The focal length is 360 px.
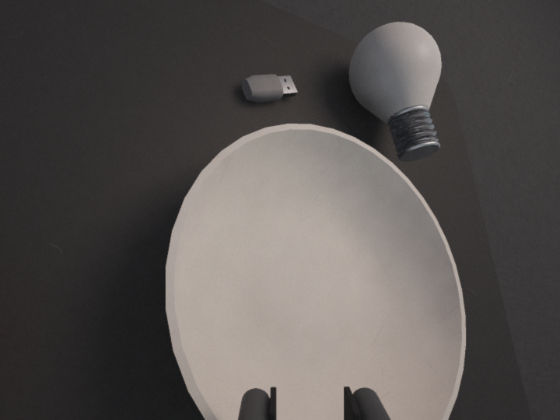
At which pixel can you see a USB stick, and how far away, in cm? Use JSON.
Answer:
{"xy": [268, 88], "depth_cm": 20.6}

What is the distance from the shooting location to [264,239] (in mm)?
181

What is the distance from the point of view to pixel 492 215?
0.294 metres

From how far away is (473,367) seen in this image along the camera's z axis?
8.97 inches

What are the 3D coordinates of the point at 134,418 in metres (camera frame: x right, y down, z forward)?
(-0.054, 0.077, 0.135)

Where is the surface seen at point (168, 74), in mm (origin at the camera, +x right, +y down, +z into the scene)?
(-58, -71, 189)

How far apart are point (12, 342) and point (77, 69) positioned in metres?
0.118

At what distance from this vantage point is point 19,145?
145mm

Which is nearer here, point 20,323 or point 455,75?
point 20,323

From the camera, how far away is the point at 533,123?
15.26 inches

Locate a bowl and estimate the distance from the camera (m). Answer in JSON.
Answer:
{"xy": [313, 281], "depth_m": 0.186}

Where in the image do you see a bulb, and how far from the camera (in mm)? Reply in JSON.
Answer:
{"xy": [399, 84], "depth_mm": 215}

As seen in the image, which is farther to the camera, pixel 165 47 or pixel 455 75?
pixel 455 75

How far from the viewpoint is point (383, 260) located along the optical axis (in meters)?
0.207

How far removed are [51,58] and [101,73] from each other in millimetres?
20

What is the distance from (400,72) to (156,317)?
0.185 m

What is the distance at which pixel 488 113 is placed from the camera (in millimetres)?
345

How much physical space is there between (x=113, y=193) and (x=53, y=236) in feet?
0.095

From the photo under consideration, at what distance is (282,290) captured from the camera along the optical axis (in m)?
0.177

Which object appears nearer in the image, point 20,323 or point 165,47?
point 20,323
